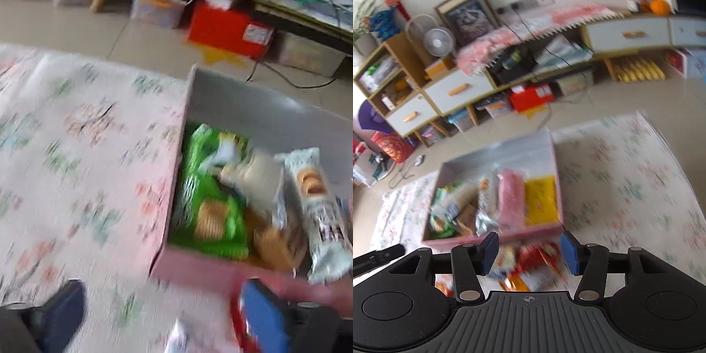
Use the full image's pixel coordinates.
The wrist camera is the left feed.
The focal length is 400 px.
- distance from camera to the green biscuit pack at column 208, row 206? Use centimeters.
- roughly 26.1 cm
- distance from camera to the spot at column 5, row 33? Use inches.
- roughly 36.1 in
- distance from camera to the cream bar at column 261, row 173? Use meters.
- roughly 0.278 m
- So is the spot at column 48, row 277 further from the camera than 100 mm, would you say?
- yep
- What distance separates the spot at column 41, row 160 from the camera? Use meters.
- roughly 0.298 m
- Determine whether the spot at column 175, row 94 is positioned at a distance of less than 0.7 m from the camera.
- yep
